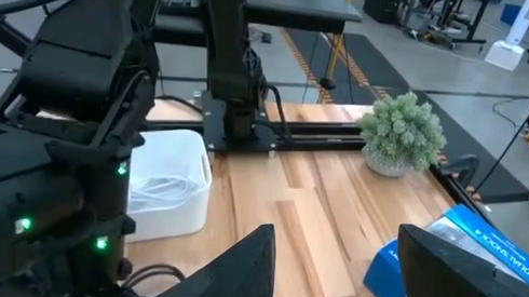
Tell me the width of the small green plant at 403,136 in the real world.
5.1 in
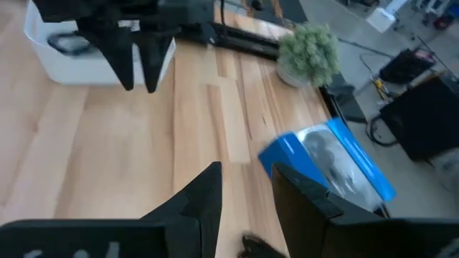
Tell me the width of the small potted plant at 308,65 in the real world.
4.9 in
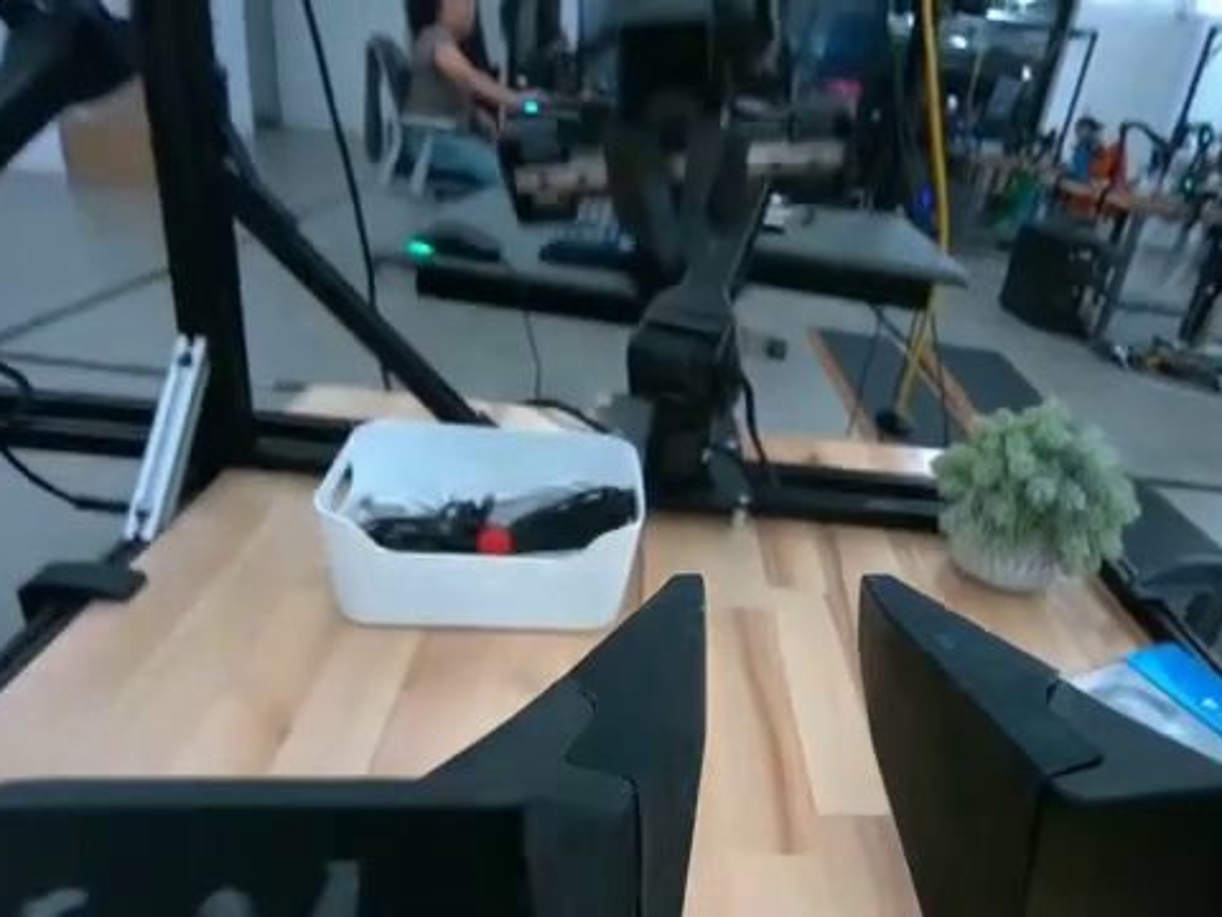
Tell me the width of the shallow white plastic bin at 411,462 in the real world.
7.3 in
